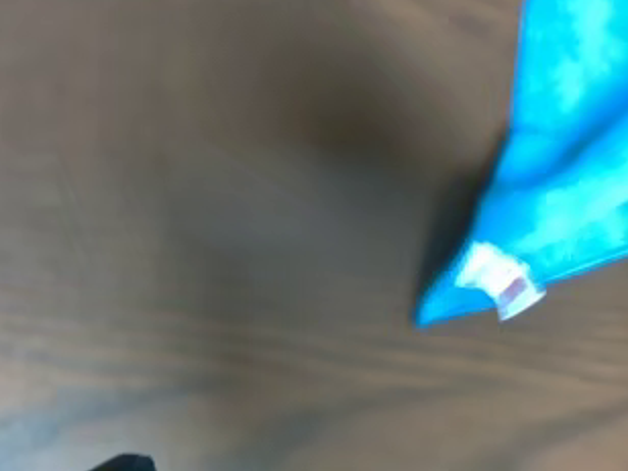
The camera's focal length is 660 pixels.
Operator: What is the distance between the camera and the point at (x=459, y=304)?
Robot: 0.285m
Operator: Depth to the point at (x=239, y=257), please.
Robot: 0.289m
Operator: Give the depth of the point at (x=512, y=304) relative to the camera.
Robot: 0.274m
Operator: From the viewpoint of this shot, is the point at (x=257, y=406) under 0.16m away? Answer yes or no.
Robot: no
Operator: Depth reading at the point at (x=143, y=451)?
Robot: 0.265m
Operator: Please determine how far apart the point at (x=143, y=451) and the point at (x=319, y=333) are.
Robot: 0.080m
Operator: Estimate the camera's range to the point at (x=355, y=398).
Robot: 0.283m
